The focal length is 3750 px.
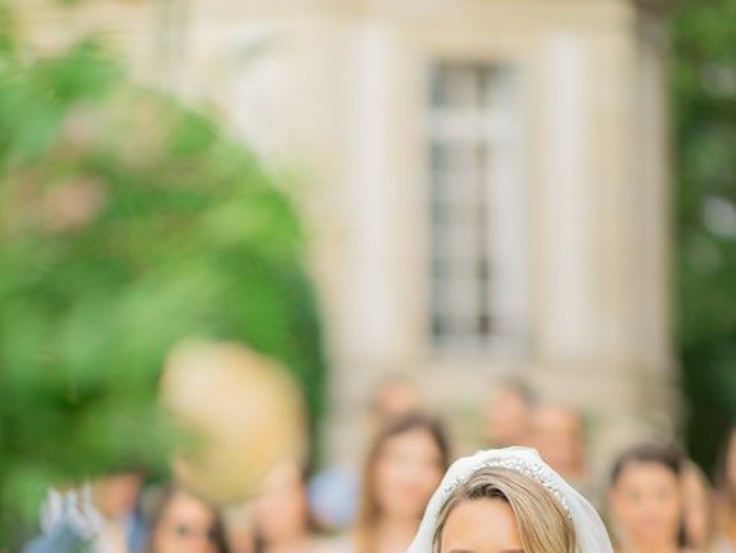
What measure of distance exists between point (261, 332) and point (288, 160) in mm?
1546

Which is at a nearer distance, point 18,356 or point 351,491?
point 18,356

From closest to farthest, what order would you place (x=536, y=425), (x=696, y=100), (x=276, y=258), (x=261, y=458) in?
1. (x=276, y=258)
2. (x=261, y=458)
3. (x=536, y=425)
4. (x=696, y=100)

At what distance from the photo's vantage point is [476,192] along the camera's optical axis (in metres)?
33.2

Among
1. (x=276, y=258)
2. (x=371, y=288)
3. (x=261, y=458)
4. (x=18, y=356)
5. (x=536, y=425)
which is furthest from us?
(x=371, y=288)

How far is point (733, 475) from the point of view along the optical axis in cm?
1337

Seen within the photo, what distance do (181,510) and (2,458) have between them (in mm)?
6792

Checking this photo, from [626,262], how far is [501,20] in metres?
2.47

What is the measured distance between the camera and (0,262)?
603 centimetres

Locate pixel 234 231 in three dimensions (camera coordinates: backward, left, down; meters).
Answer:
(-6.45, 0.23, -0.08)

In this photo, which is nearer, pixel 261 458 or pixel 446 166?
pixel 261 458

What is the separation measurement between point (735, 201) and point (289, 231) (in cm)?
3590

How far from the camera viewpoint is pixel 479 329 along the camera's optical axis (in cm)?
3294

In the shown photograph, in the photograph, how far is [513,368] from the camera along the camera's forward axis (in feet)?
107

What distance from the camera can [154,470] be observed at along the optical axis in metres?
6.13

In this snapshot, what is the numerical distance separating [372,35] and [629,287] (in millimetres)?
3488

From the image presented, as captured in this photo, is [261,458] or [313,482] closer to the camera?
[261,458]

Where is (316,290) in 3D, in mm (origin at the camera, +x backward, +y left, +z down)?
(-31217, 426, 113)

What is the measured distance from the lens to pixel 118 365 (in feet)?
19.3

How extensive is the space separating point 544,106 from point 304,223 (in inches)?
1010

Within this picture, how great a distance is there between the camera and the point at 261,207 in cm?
660

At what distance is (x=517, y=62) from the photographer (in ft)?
109

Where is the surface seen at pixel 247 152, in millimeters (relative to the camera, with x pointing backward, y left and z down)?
(-7044, 226, -232)
